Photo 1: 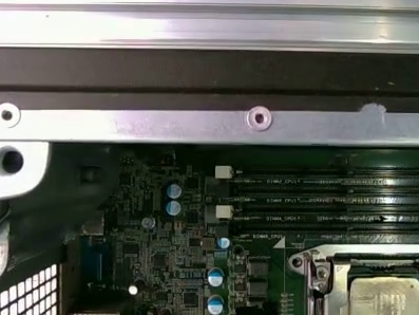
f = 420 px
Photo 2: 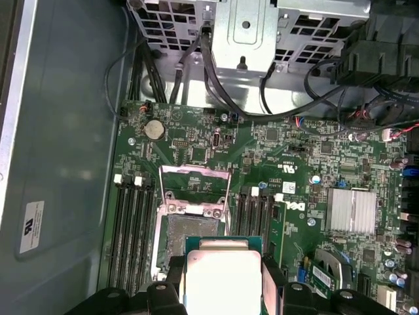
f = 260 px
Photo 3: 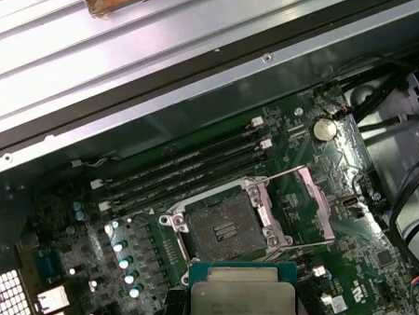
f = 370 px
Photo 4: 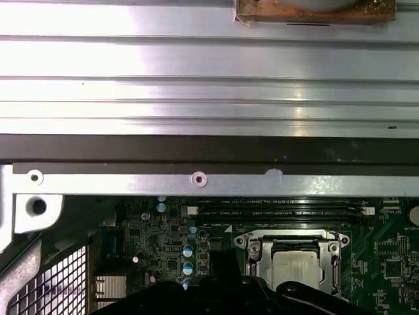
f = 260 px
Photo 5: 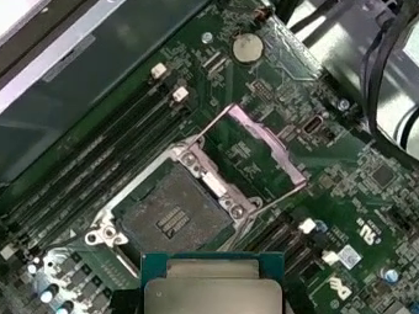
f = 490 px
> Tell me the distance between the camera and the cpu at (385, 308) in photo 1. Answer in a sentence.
Along the camera's viewing axis, the cpu at (385, 308) in photo 1 is 218 mm out.
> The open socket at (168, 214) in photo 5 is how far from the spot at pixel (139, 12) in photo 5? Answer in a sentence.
The actual distance between the spot at pixel (139, 12) in photo 5 and the open socket at (168, 214) in photo 5 is close to 145 mm.
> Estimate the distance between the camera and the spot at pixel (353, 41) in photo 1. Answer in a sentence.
The distance from the camera to the spot at pixel (353, 41) in photo 1 is 259 mm.
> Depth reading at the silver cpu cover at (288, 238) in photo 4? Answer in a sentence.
The camera is separated from the silver cpu cover at (288, 238) in photo 4 by 225 mm.
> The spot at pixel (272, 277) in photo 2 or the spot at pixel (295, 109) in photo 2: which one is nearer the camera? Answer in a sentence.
Of the spot at pixel (272, 277) in photo 2 and the spot at pixel (295, 109) in photo 2, the camera is closer to the spot at pixel (272, 277) in photo 2.
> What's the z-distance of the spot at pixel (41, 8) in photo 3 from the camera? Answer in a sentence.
The spot at pixel (41, 8) in photo 3 lies at roughly 369 mm from the camera.
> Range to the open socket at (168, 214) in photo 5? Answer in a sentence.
The open socket at (168, 214) in photo 5 lies at roughly 322 mm from the camera.
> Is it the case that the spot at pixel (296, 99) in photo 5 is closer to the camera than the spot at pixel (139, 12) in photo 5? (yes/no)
no
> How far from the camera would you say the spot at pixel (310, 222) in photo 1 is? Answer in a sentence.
The spot at pixel (310, 222) in photo 1 appears at a camera distance of 228 mm.
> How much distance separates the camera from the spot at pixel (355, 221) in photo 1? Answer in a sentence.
The image puts the spot at pixel (355, 221) in photo 1 at a depth of 227 mm.
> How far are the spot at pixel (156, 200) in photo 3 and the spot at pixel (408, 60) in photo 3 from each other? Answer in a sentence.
The spot at pixel (156, 200) in photo 3 and the spot at pixel (408, 60) in photo 3 are 254 mm apart.
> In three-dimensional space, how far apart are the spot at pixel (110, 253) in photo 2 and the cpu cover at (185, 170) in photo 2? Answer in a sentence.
Measured in 3D, the distance from the spot at pixel (110, 253) in photo 2 to the cpu cover at (185, 170) in photo 2 is 113 mm.
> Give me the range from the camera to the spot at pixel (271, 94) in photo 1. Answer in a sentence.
The distance from the camera to the spot at pixel (271, 94) in photo 1 is 83 mm.
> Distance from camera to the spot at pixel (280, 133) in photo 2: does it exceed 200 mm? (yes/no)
yes
